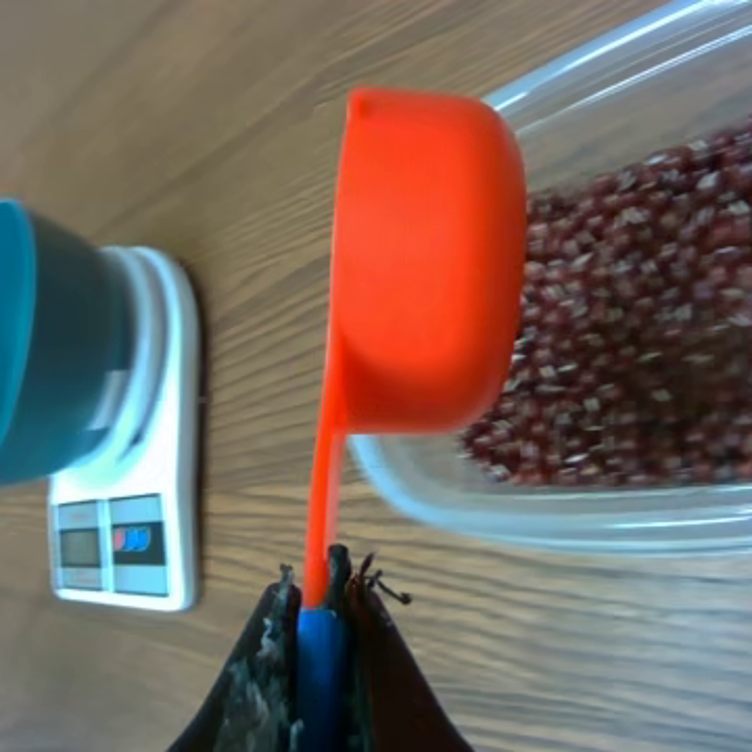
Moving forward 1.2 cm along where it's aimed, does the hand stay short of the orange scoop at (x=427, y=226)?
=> yes
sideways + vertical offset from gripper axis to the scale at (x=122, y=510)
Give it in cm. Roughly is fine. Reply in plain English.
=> The alignment correction needed for the scale at (x=122, y=510) in the gripper's frame is 13 cm left and 17 cm down.
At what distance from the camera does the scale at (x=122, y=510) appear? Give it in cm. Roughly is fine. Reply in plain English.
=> Maybe 40 cm.
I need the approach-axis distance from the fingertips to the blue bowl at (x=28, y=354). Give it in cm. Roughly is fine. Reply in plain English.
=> That'd be 22 cm.
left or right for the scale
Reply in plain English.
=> Confirmed: left.
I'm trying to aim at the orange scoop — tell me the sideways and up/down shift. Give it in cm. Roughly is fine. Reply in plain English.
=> Jog 1 cm right and 5 cm up.
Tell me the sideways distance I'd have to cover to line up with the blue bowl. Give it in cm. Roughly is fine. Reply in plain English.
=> About 15 cm left, I think.
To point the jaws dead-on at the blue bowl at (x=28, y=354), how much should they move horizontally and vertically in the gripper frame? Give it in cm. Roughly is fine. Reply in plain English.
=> The gripper should go 15 cm left and 5 cm down.
